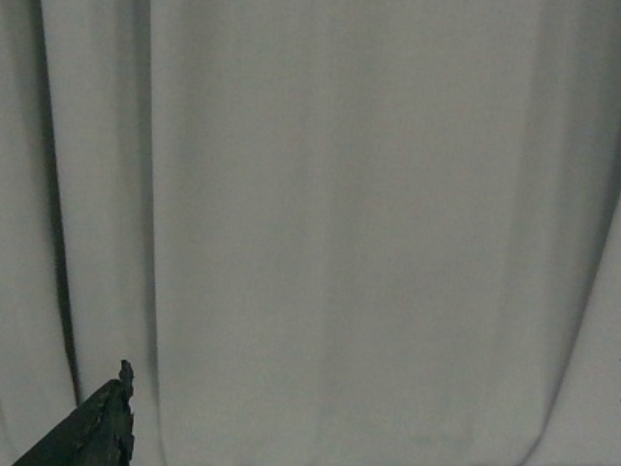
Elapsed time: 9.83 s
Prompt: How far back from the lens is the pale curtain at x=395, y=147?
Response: About 443mm.

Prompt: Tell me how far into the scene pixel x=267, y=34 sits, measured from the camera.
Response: Around 396mm.

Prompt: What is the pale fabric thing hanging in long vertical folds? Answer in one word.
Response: Curtain

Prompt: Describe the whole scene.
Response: Plain, pale grey-white fabric hangs in long folds and fills nearly the whole view. A dark, pointed piece with a ragged edge pokes in at the lower left, and it is probably part of the gripper. The lighting is dim and no other objects stand out.

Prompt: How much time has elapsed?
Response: 9.83 seconds

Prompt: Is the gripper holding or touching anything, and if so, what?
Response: The gripper doesn't appear to be holding anything.

